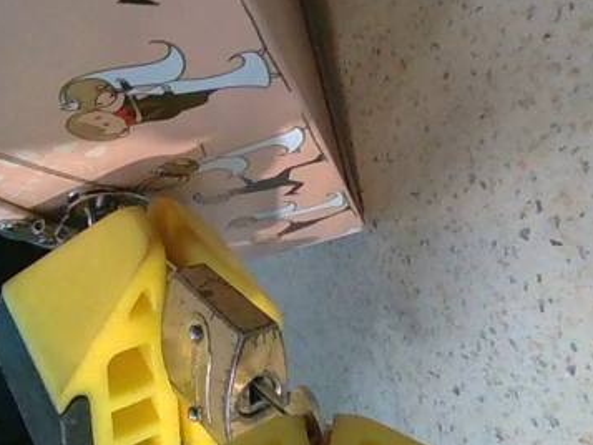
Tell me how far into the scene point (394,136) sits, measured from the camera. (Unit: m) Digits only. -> 0.230
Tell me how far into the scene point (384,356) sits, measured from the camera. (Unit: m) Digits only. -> 0.268
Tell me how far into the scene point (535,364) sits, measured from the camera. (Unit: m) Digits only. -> 0.169
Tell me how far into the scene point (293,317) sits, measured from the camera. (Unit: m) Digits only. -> 0.407
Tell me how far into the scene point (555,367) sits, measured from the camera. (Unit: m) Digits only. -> 0.160
